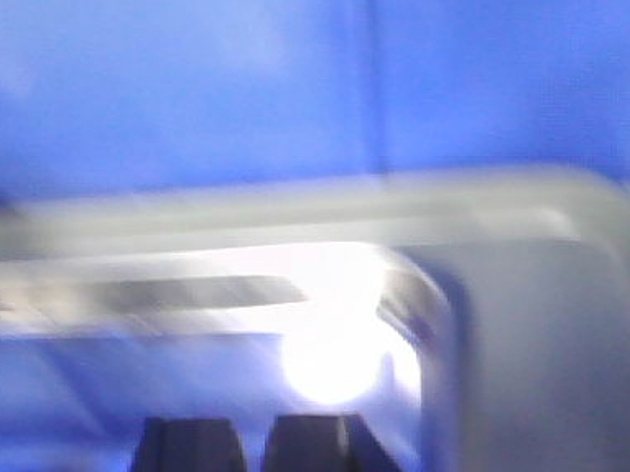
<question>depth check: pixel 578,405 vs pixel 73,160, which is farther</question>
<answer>pixel 73,160</answer>
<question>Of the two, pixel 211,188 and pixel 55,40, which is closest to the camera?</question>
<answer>pixel 55,40</answer>
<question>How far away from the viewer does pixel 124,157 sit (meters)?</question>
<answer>0.303</answer>
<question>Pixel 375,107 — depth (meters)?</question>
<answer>0.284</answer>
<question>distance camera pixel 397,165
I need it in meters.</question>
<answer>0.302</answer>
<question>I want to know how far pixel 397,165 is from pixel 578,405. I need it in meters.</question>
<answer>0.104</answer>
